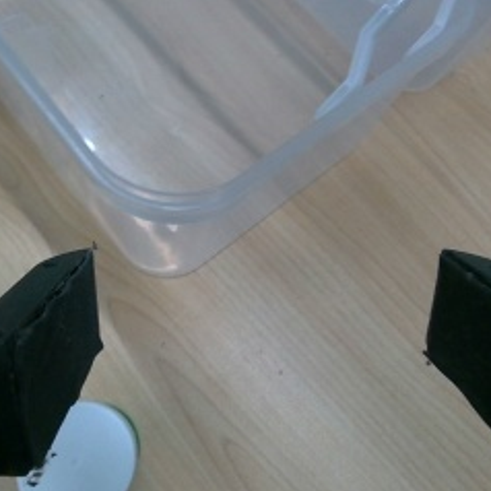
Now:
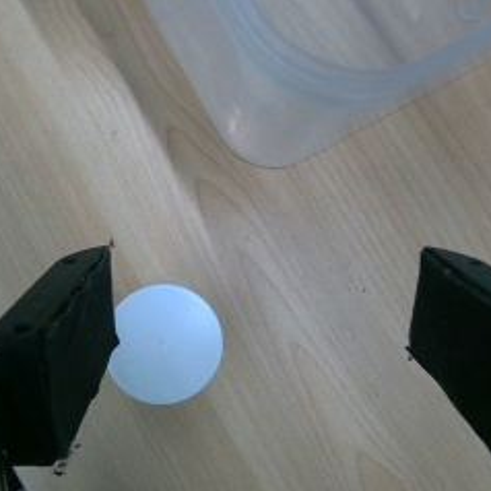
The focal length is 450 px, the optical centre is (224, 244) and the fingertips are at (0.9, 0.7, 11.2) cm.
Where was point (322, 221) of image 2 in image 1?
[229, 315]
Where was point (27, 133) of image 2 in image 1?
out of view
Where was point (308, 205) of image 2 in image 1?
[213, 303]
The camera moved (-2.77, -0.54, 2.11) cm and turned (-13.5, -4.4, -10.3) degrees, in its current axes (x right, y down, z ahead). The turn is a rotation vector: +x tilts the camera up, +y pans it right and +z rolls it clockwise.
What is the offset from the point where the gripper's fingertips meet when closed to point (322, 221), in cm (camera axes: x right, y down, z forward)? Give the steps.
Same point in image 1: (229, 315)
Lens distortion: small
Corrected for the turn = (229, 315) rotated by (13.5, 4.4, 10.3) degrees = (260, 212)
Disparity in x = 260 - 322 = -62 px
Pixels from centre = 260 - 224 = 36 px
Depth = (focal length * move right - pixels from centre * move ahead) / disparity = (450 * (-2.77) - 36 * 2.11) / (-62) = (-1246.5 - 75.96) / (-62) = -1322.46 / (-62) = 21.3 cm
Right of the camera = (x - centre x) * depth / focal length = (322 - 224) * 21.3 / 450 = 4.6 cm
Down from the camera = (y - centre y) * depth / focal length = (221 - 244) * 21.3 / 450 = -1.1 cm
Offset = (right, down, depth) - fingertips = (4.6, -1.1, 21.3) - (0.9, 0.7, 11.2) = (3.7, -1.8, 10.1) cm
If I closed now, would that point be between the fingertips? no
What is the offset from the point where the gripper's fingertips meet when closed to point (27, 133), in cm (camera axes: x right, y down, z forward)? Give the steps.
Same point in image 1: out of view, so can't triangulate
Depth: about 20.4 cm
Right of the camera = (x - centre x) * depth / focal length = (27 - 224) * 20.4 / 450 = -8.9 cm
Down from the camera = (y - centre y) * depth / focal length = (133 - 244) * 20.4 / 450 = -5.0 cm
Offset = (right, down, depth) - fingertips = (-8.9, -5.0, 20.4) - (0.9, 0.7, 11.2) = (-9.8, -5.7, 9.2) cm
If I closed now, would that point be between the fingertips? no
